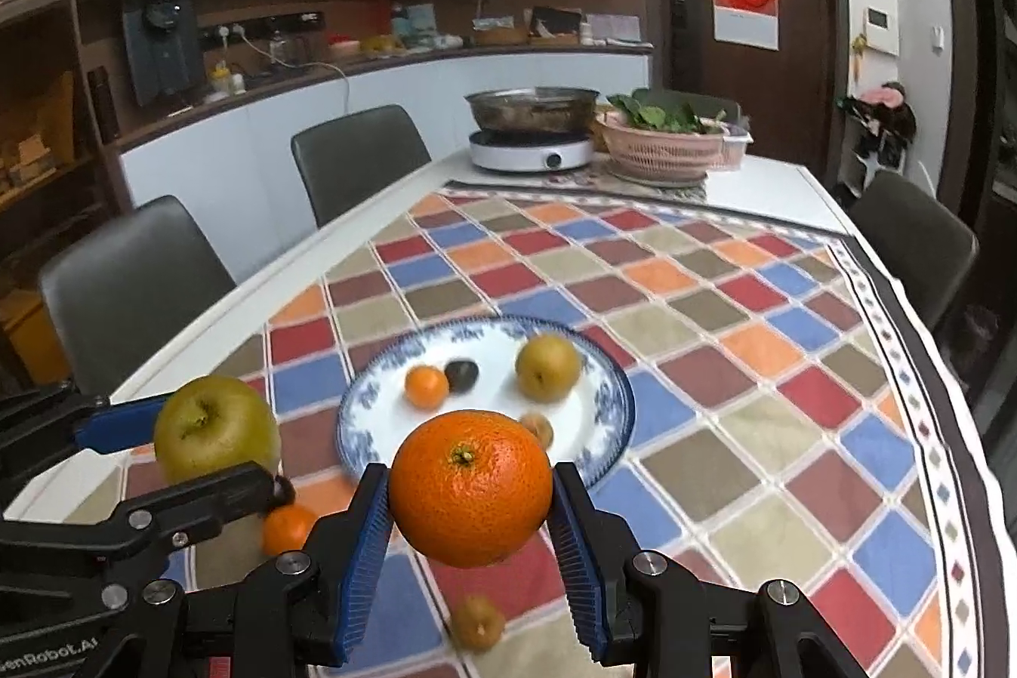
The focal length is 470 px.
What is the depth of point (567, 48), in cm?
161.6
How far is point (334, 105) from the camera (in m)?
1.280
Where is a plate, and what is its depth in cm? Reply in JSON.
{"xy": [595, 421], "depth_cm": 31.5}
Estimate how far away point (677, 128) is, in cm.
75.2
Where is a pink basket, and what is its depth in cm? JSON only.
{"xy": [649, 155], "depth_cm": 68.0}
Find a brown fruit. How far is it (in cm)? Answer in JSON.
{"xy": [477, 625], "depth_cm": 19.7}
